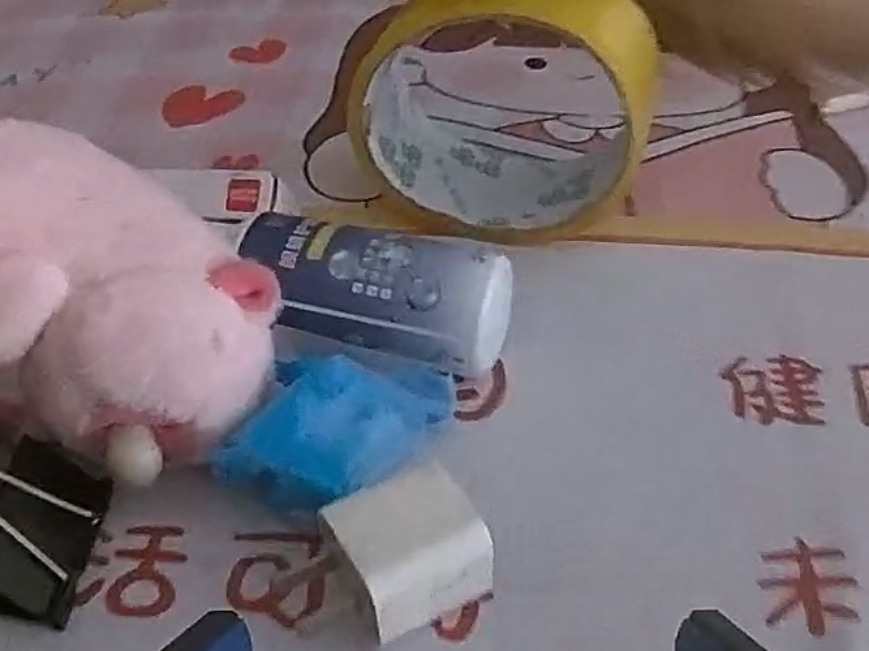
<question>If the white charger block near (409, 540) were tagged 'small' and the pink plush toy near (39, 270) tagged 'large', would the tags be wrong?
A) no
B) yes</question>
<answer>A</answer>
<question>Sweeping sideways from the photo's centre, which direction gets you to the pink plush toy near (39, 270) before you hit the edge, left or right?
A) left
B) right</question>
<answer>A</answer>
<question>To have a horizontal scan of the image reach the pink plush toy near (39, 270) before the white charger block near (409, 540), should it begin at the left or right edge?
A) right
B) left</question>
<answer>B</answer>
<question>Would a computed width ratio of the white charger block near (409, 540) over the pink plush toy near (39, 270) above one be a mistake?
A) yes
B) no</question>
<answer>A</answer>
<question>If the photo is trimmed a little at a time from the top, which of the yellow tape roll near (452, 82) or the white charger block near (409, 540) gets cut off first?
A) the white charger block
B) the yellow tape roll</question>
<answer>B</answer>
